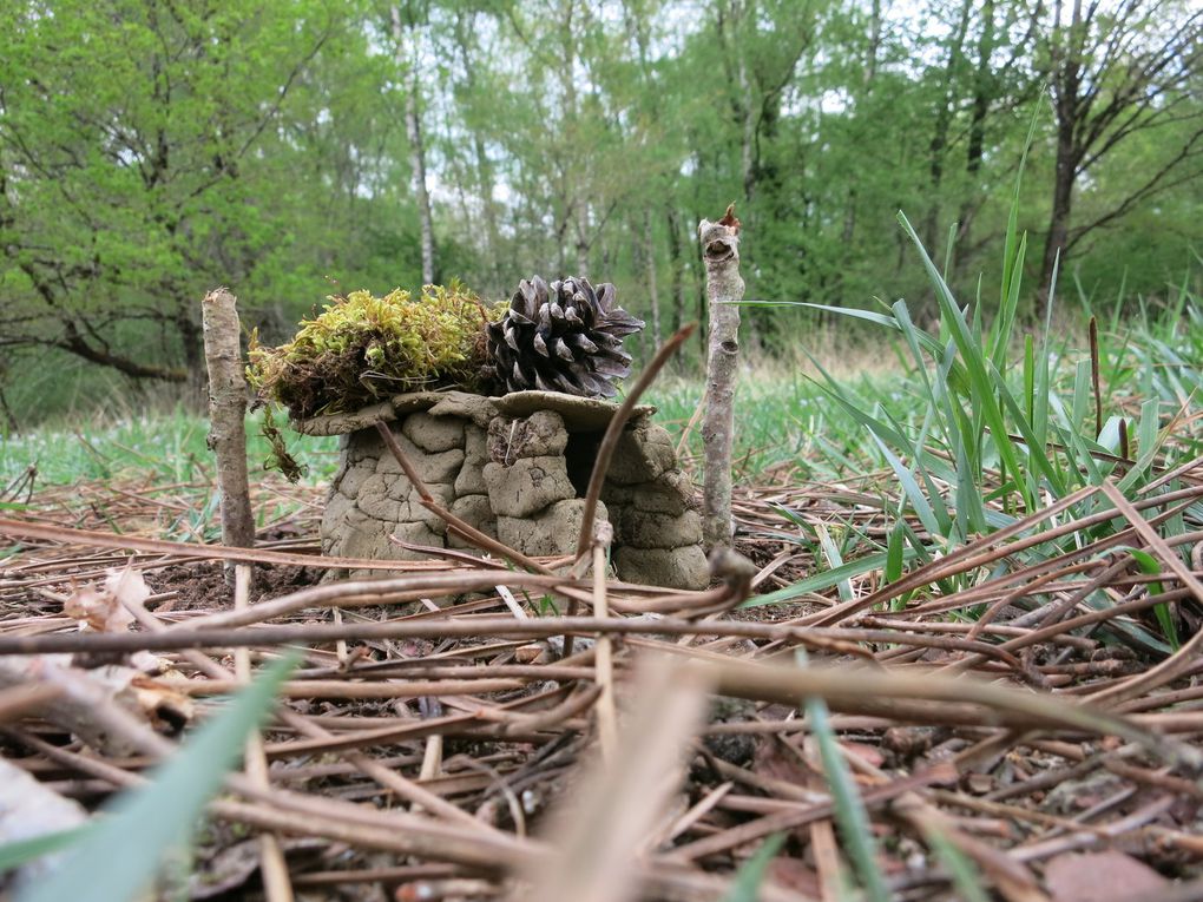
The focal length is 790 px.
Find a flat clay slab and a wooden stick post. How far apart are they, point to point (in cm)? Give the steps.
Flat clay slab: pixel (473, 409), depth ≈ 26.7 cm
Wooden stick post: pixel (720, 370), depth ≈ 26.0 cm
Gap in the image plane ≈ 8.3 cm
Depth gap = 26.7 - 26.0 = 0.7 cm
Straight-line distance = √(gap in the image plane² + depth gap²) = √(8.3² + 0.7²) = 8.3 cm
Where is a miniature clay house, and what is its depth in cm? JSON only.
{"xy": [510, 481], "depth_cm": 25.8}
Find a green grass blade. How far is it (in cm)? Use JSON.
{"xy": [971, 363], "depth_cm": 21.4}
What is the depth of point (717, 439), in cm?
26.3
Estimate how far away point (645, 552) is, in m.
0.28
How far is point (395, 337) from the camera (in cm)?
27.1
